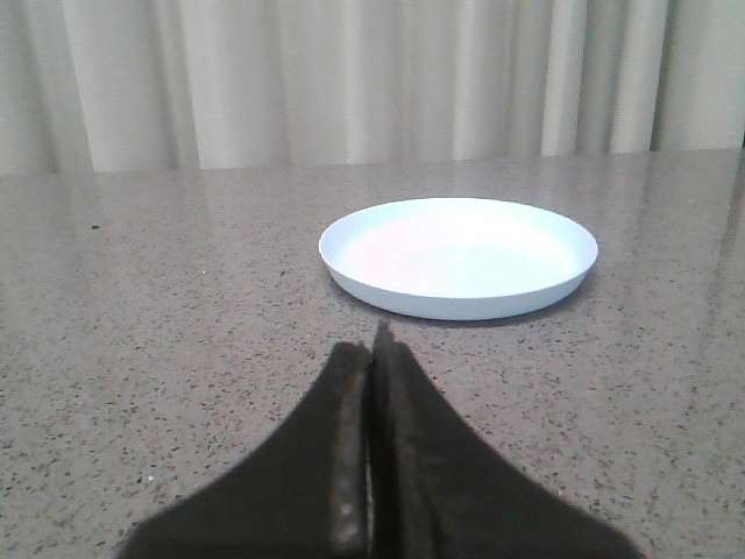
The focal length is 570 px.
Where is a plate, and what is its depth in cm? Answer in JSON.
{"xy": [460, 257], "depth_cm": 41.3}
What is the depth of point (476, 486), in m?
0.066
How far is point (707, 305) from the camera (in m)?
0.333
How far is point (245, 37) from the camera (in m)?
0.641
